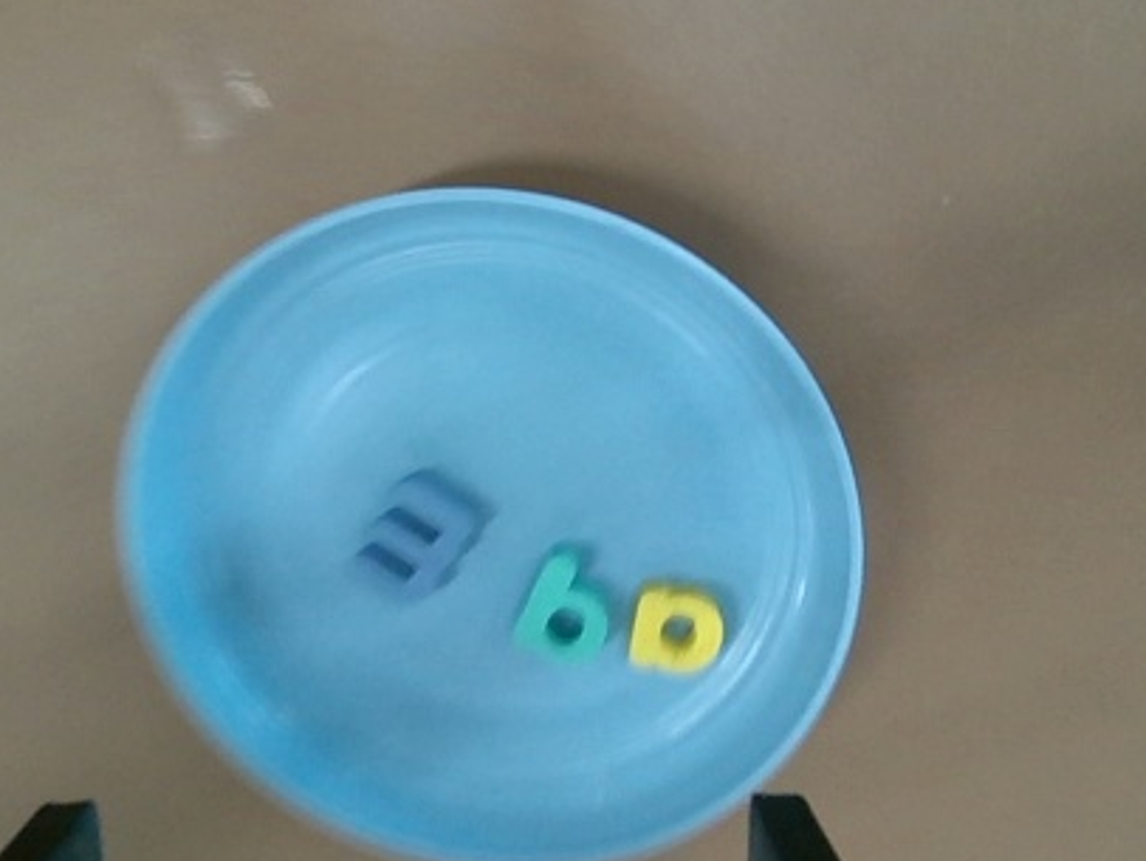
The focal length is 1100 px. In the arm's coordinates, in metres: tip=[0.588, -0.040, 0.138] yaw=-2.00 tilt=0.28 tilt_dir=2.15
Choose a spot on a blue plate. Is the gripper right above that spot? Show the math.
Blue plate: pixel (495, 512)
Spot straight below the gripper: (540, 464)
Gap right in the image: about -0.013 m
Gap up in the image: about -0.015 m
Image right, in the arm's axes = (cos(yaw), sin(yaw)) = (cos(-2.00), sin(-2.00)) = (-0.416, -0.909)
Image up, in the arm's axes = (-sin(yaw), cos(yaw)) = (0.909, -0.416)
Move = gap right * image right + gap up * image up = -0.013 * (-0.416, -0.909) + (-0.015) * (0.909, -0.416) = (-0.008, 0.018) m
New position = tip + move = (0.588, -0.040) + (-0.008, 0.018) = (0.580, -0.022) m
Length of the move = sqrt((-0.008)^2 + 0.018^2) = 0.01970 m
Lined up (within 0.02 m)? 0.01970 < 0.02, so yes
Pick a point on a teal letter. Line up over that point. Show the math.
Teal letter: pixel (563, 619)
Spot straight below the gripper: (540, 464)
Gap right in the image: about 0.006 m
Gap up in the image: about -0.047 m
Image right, in the arm's axes = (cos(yaw), sin(yaw)) = (cos(-2.00), sin(-2.00)) = (-0.416, -0.909)
Image up, in the arm's axes = (-sin(yaw), cos(yaw)) = (0.909, -0.416)
Move = gap right * image right + gap up * image up = 0.006 * (-0.416, -0.909) + (-0.047) * (0.909, -0.416) = (-0.045, 0.014) m
New position = tip + move = (0.588, -0.040) + (-0.045, 0.014) = (0.543, -0.026) m
Length of the move = sqrt((-0.045)^2 + 0.014^2) = 0.047 m
Already lined up (within 0.02 m)? 0.047 >= 0.02, so no
